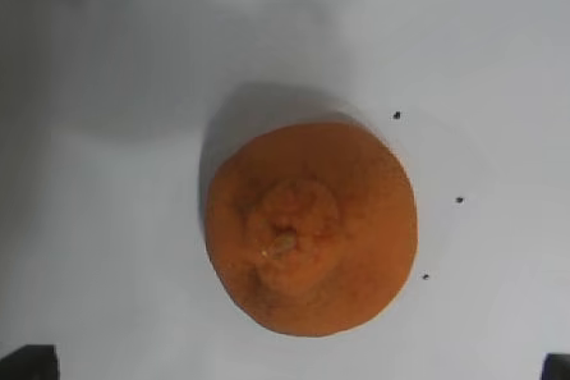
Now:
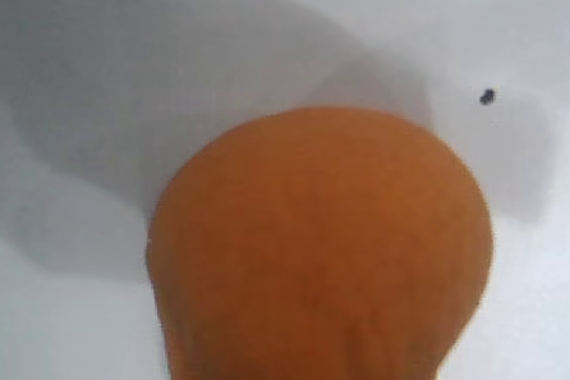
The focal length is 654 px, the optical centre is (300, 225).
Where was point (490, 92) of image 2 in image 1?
[398, 113]
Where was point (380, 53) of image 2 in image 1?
[346, 91]
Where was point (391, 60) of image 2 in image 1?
[352, 95]
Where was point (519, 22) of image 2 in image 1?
[412, 77]
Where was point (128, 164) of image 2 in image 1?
[221, 147]
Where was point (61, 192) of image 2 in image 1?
[186, 162]
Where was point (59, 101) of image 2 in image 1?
[190, 115]
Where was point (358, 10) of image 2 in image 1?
[335, 72]
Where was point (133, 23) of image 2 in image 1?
[229, 78]
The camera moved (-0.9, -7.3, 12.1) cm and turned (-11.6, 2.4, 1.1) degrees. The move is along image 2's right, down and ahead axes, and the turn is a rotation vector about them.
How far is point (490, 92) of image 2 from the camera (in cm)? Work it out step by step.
Same point in image 1: (398, 113)
Lens distortion: small
Corrected for the turn = (398, 113) rotated by (11.6, -2.4, -1.1) degrees = (371, -31)
Shift in y = -31 - 92 = -123 px
Pixels from centre = -31 - 225 = -256 px
Depth = (focal length * move down - pixels from centre * move ahead) / shift = (654 * (-7.3) - (-256) * 12.1) / (-123) = (-4774.2 - (-3097.6)) / (-123) = -1676.6 / (-123) = 13.6 cm
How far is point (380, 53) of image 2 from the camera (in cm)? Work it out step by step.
Same point in image 1: (346, 91)
Lens distortion: small
Corrected for the turn = (346, 91) rotated by (11.6, -2.4, -1.1) degrees = (316, -55)
Shift in y = -55 - 53 = -108 px
Pixels from centre = -55 - 225 = -280 px
Depth = (focal length * move down - pixels from centre * move ahead) / shift = (654 * (-7.3) - (-280) * 12.1) / (-108) = (-4774.2 - (-3388)) / (-108) = -1386.2 / (-108) = 12.8 cm
